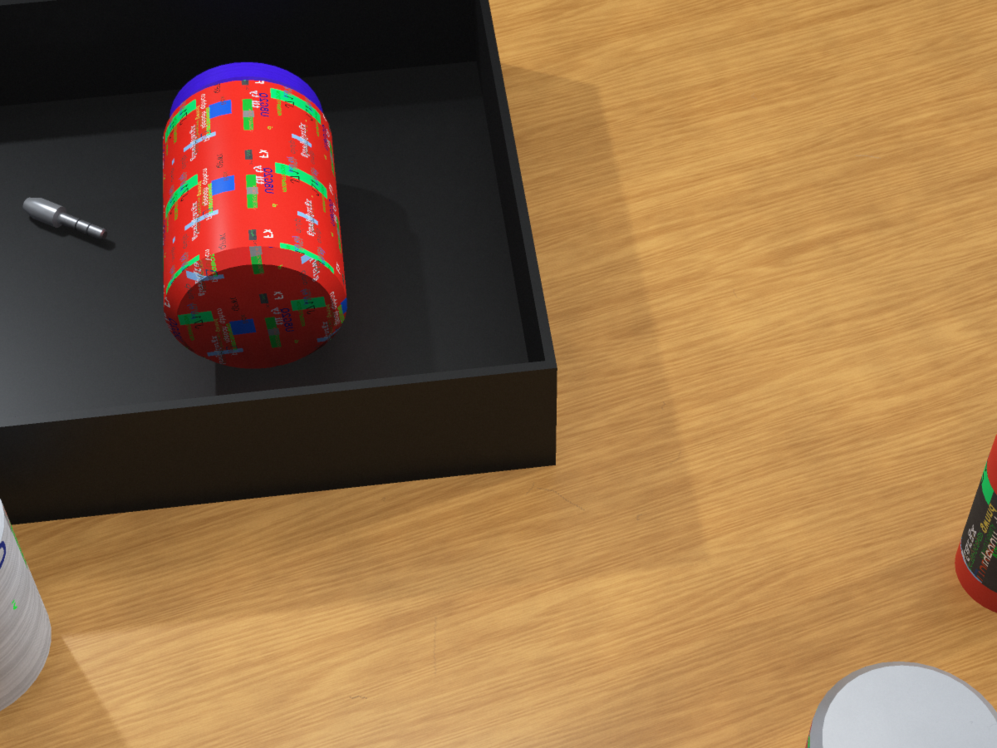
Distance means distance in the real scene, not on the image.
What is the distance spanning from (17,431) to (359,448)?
0.15m

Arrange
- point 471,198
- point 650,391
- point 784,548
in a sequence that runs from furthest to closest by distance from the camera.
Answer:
point 471,198 → point 650,391 → point 784,548

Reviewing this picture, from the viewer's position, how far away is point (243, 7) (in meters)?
0.99

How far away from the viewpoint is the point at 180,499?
0.84 m

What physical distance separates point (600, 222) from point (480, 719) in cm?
30.6

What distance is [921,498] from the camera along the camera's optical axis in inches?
33.14

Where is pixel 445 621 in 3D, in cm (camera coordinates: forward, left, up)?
(80.3, 2.4, -11.3)

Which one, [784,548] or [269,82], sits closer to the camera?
[784,548]

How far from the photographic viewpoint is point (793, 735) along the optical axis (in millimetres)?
764

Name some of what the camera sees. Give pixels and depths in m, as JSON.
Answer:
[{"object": "jar", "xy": [251, 218], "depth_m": 0.838}]

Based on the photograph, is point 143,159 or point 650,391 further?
point 143,159

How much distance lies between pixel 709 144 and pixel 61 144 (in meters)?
0.37

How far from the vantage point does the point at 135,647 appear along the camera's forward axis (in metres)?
0.80

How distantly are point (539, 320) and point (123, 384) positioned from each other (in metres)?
0.22

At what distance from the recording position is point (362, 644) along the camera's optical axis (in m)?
0.80

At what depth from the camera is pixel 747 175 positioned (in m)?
0.98

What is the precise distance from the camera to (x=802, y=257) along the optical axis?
0.94 meters

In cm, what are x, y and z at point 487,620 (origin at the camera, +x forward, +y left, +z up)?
(80.3, 0.5, -11.2)
